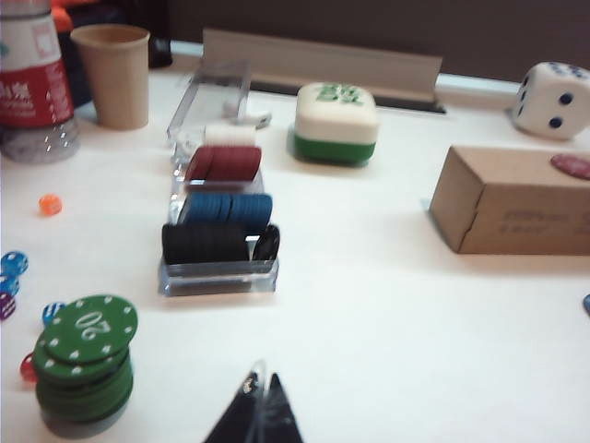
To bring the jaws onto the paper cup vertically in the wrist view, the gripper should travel 0.5 cm up.
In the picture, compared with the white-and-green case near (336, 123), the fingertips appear lower.
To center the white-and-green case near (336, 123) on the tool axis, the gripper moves 3.9 cm right and 3.5 cm down.
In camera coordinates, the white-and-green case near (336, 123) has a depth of 41.2 cm.
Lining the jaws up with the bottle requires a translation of 21.5 cm left and 1.2 cm up.
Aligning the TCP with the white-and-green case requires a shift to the right.
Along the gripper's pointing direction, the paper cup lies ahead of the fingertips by 36.9 cm.
